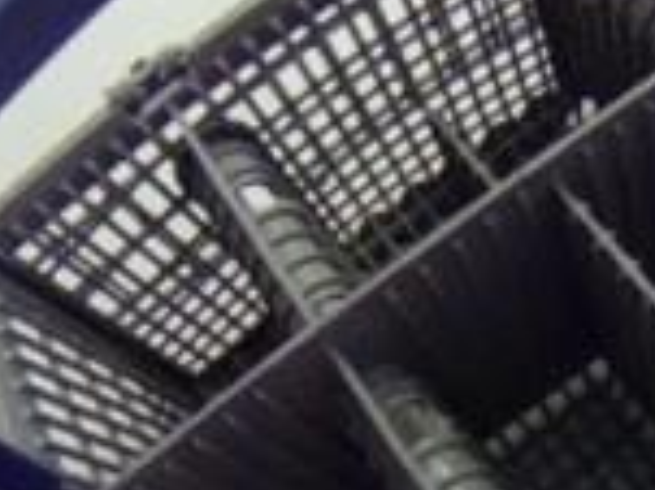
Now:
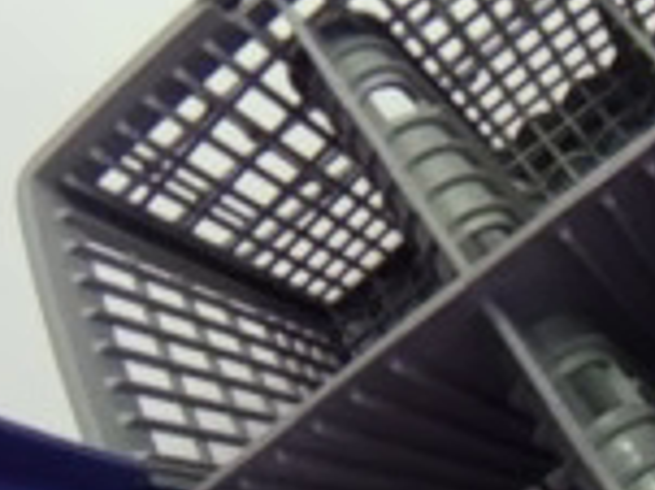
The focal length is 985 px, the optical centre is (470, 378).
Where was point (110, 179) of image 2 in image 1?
[25, 251]
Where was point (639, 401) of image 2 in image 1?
[450, 432]
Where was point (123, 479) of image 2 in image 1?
[42, 483]
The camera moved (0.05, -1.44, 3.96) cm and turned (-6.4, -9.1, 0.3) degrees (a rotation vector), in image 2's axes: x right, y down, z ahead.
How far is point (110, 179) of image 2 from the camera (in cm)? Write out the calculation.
Match in image 1: (25, 251)
Lens distortion: too large to triangulate
Depth by eye ≈ 18.0 cm
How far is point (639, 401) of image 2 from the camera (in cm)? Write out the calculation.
Match in image 1: (450, 432)
Lens distortion: small
With the camera's turn undone = (450, 432) rotated by (6.4, 9.1, -0.3) degrees = (607, 321)
Shift in y = 321 - 401 = -80 px
Pixels from centre = 321 - 378 = -57 px
Depth = (focal length · move down - pixels from centre · move ahead) / shift = (985 · (-1.44) - (-57) · 3.96) / (-80) = (-1418.4 - (-225.72)) / (-80) = -1192.68 / (-80) = 14.9 cm
